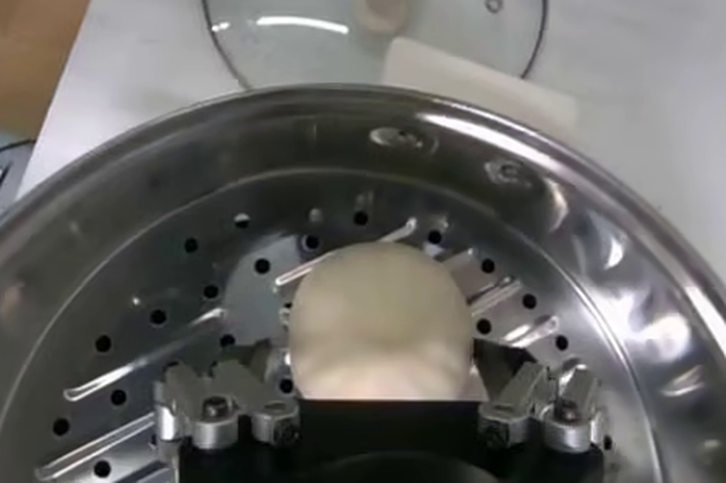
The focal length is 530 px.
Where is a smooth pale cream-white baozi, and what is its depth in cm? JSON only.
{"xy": [380, 321], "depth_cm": 23.1}
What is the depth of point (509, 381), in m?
0.18
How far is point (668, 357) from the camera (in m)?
0.20
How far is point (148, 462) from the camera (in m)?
0.22
